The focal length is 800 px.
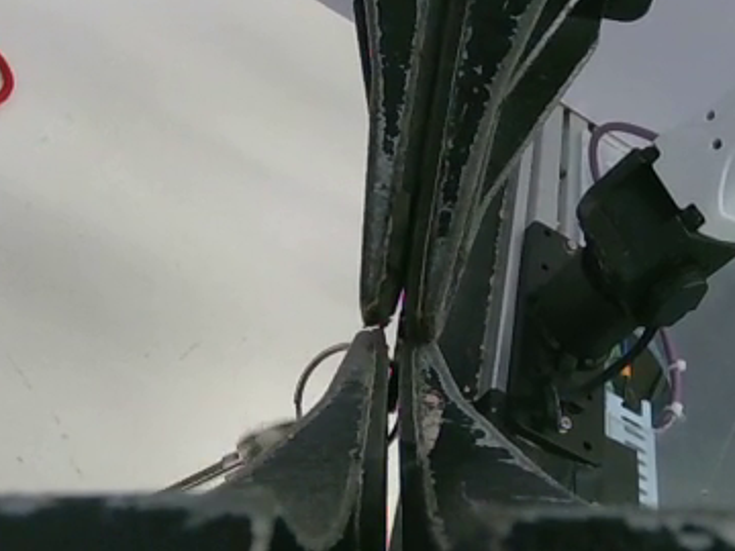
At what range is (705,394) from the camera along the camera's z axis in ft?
1.97

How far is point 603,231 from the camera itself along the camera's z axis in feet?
1.54

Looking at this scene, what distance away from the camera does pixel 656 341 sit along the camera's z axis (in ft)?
1.96

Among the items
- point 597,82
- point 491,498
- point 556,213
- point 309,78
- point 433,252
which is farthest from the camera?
point 597,82

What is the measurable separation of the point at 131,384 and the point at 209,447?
4.8 cm

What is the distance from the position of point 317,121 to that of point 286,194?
3.46 inches

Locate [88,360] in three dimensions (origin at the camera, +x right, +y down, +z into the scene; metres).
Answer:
(-0.131, 0.040, 0.383)

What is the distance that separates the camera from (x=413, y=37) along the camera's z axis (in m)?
0.11

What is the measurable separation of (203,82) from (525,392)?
0.974 feet

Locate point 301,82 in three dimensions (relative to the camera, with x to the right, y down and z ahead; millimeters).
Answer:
(-49, -145, 598)

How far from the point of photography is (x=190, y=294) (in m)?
0.43

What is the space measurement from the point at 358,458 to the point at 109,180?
0.40 meters

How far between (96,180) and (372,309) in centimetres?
36.1

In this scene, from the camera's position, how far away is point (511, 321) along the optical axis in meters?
0.53

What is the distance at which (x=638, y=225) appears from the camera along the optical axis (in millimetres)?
452

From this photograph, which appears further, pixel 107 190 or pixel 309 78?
pixel 309 78

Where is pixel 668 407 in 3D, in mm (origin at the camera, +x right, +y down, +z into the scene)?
(214, 94, 560)

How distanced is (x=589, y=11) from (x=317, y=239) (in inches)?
14.19

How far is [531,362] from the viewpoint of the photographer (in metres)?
0.51

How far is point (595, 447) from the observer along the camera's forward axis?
1.623 feet

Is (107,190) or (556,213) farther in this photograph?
(556,213)

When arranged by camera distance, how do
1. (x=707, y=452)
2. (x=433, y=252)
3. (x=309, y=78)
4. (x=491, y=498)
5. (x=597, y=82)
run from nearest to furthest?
(x=491, y=498), (x=433, y=252), (x=707, y=452), (x=309, y=78), (x=597, y=82)

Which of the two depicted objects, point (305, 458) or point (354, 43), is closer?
point (305, 458)
